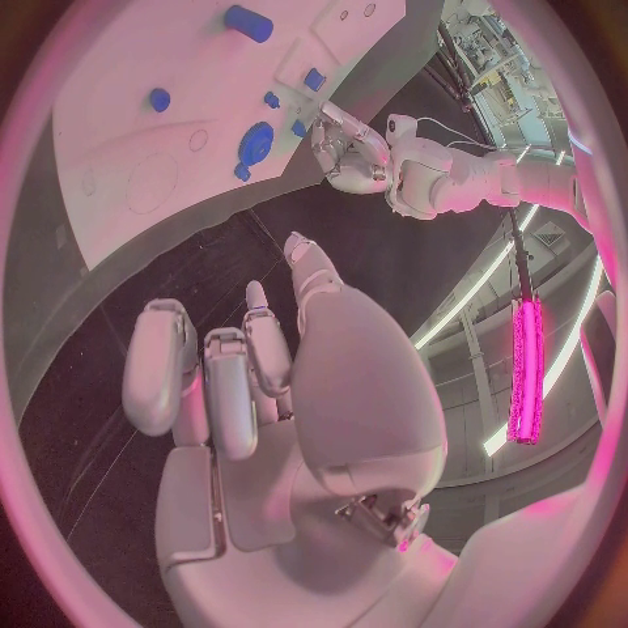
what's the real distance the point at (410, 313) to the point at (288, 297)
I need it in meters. roughly 0.836 m
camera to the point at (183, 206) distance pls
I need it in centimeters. The point at (183, 206) sits about 18.9 cm away.
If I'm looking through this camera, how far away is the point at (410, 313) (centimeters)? The point at (410, 313) sits about 111.0 cm away.
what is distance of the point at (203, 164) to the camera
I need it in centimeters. It's about 16.7 cm away.
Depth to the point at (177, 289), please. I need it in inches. The camera is 23.7 in from the point at (177, 289).
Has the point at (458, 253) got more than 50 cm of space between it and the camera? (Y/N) Y
